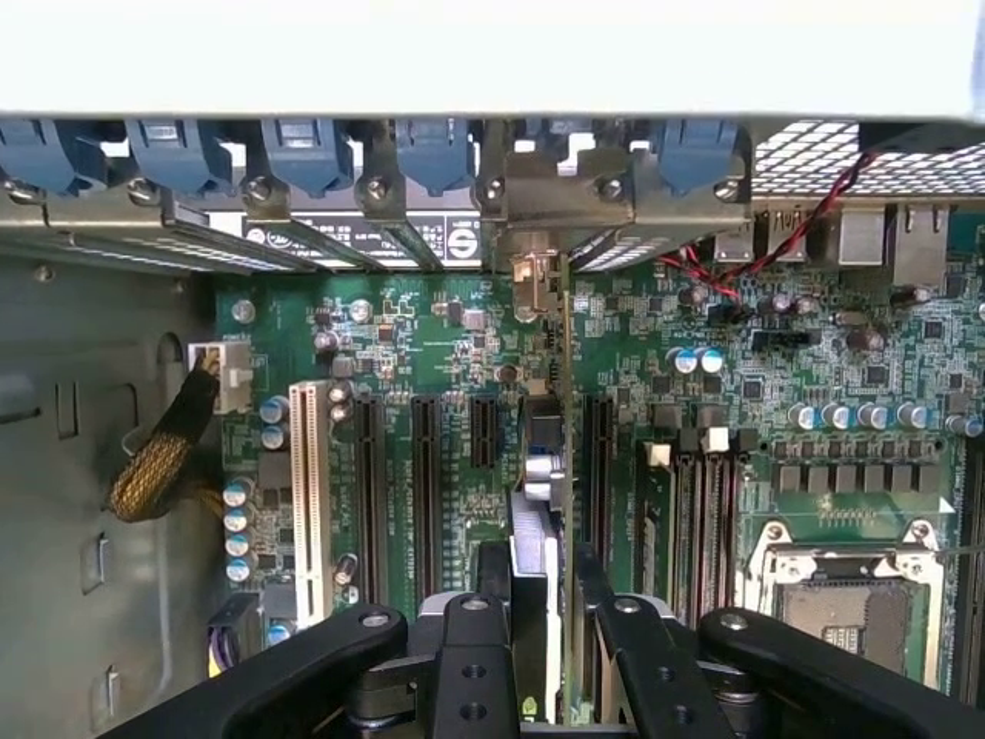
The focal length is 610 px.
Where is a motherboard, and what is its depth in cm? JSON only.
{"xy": [764, 447], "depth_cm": 22.1}
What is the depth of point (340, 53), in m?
0.062
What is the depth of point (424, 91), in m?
0.063
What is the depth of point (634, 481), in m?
0.221
